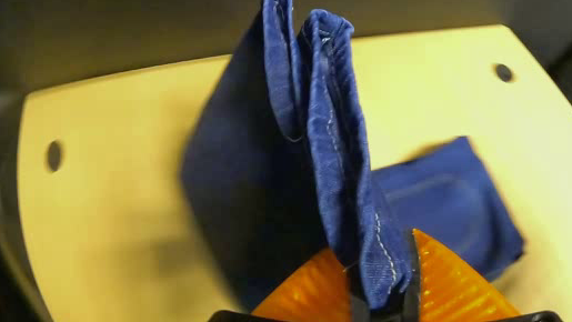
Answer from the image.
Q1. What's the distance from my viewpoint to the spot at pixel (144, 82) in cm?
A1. 46.3 cm

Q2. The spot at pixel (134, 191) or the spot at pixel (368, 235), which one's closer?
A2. The spot at pixel (368, 235)

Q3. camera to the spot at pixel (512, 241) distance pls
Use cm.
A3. 36.3 cm

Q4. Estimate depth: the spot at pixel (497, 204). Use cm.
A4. 39.0 cm

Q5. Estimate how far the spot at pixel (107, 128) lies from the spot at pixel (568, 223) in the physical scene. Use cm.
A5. 64.8 cm

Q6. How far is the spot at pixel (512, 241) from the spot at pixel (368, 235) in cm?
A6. 36.3 cm

